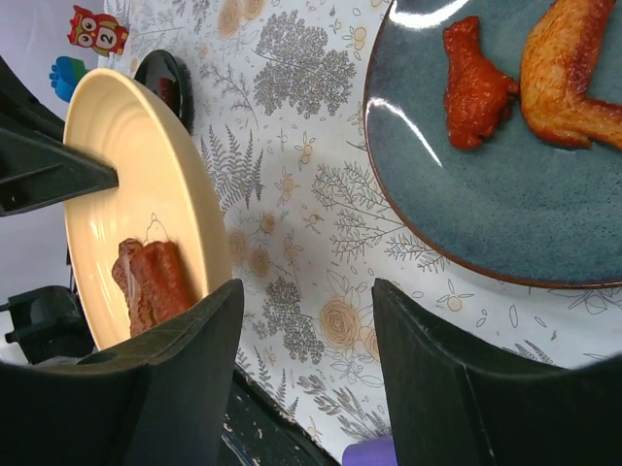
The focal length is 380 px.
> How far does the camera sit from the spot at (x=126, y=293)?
Around 0.254 metres
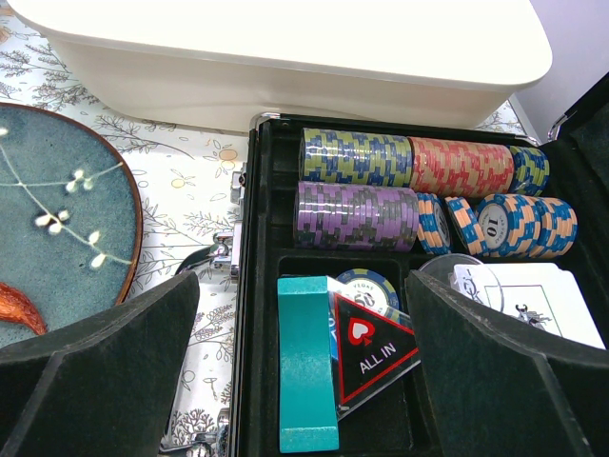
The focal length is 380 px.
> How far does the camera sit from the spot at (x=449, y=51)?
Around 0.232 metres
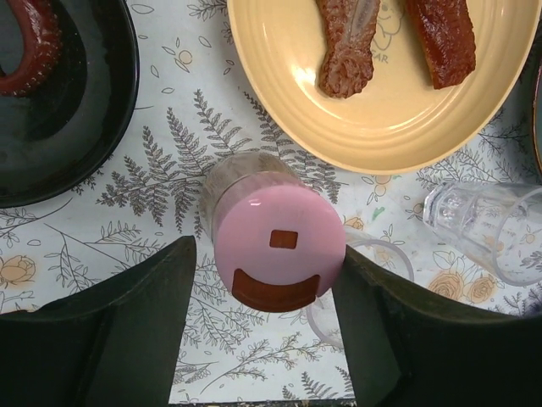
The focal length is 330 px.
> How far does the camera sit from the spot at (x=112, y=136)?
Around 0.175 metres
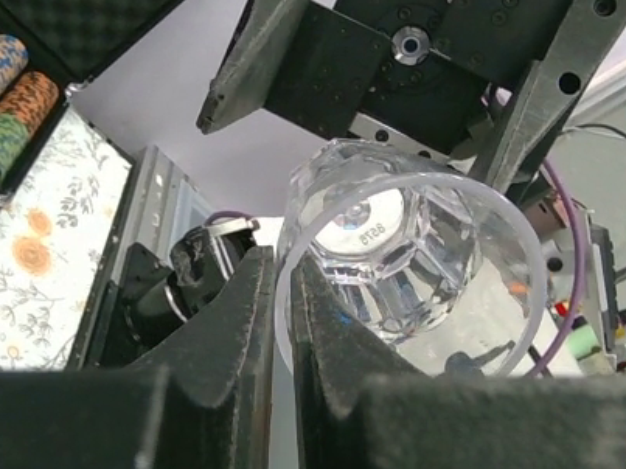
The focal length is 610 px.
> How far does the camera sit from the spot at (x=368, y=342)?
Around 0.090 metres
